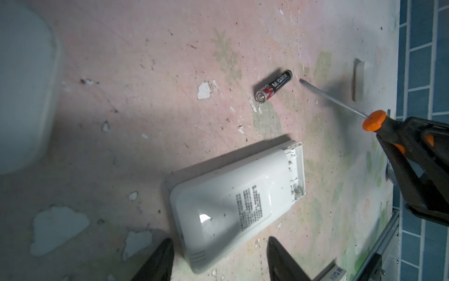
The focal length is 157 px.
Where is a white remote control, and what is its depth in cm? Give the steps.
Pixel: (231, 194)
Opposite edges: (229, 164), (256, 234)
Size in pixels = sqrt((256 - 229)^2 + (234 - 164)^2) = 75 px
Actual size ≈ 5.2 cm
Distance from the camera = focal length * actual size / size in pixels = 157 * 5.2 / 75 = 10.9 cm
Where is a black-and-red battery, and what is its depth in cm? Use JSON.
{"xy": [273, 85], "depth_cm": 12.8}
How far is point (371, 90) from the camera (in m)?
0.282
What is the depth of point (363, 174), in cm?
28.7
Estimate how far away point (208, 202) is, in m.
0.093
